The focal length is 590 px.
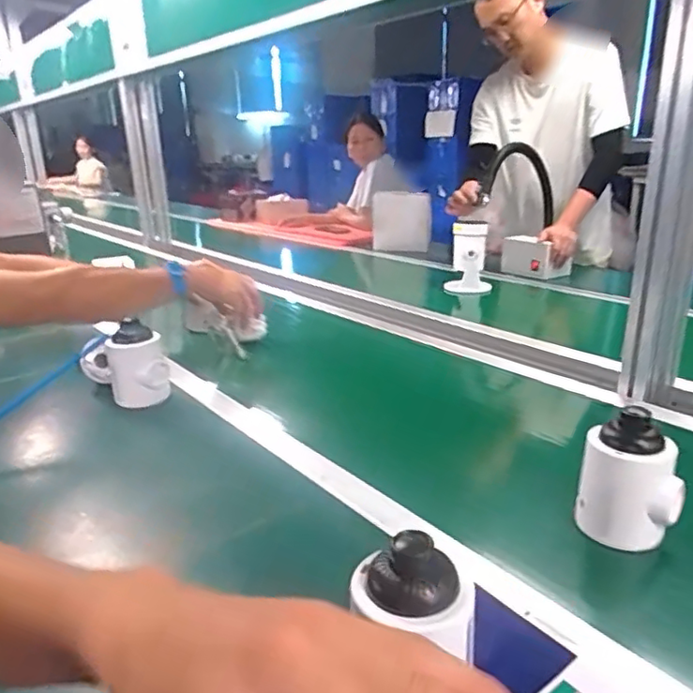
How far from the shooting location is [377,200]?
231.6 cm

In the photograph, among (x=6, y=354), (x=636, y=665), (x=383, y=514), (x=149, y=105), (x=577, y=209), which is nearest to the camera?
(x=636, y=665)

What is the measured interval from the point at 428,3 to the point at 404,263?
1.096m

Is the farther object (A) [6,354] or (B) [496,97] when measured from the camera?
(B) [496,97]

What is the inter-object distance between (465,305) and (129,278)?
3.063 ft

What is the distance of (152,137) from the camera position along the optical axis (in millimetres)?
2308

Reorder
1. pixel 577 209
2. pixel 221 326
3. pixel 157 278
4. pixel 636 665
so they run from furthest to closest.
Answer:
pixel 577 209 > pixel 221 326 > pixel 157 278 > pixel 636 665

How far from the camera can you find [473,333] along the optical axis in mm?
1198

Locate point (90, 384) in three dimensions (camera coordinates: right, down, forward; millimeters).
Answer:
(-404, 62, 950)

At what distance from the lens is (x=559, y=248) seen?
4.959 feet

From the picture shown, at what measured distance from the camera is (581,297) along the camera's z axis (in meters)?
1.459

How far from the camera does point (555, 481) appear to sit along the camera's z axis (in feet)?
4.838

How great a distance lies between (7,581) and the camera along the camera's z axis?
256mm

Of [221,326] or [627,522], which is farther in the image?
[221,326]

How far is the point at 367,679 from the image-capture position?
0.183 metres

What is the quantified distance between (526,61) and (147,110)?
1.371 meters

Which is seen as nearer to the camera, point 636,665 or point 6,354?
point 636,665

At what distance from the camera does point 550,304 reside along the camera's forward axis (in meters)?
1.576

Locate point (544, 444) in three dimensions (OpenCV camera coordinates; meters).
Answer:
(0.516, 0.255, 1.498)

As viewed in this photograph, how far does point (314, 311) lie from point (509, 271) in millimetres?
603

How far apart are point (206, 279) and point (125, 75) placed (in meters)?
1.388

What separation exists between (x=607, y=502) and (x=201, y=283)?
2.762 ft

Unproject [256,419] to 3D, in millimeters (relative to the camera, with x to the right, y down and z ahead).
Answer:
(-122, 101, 809)
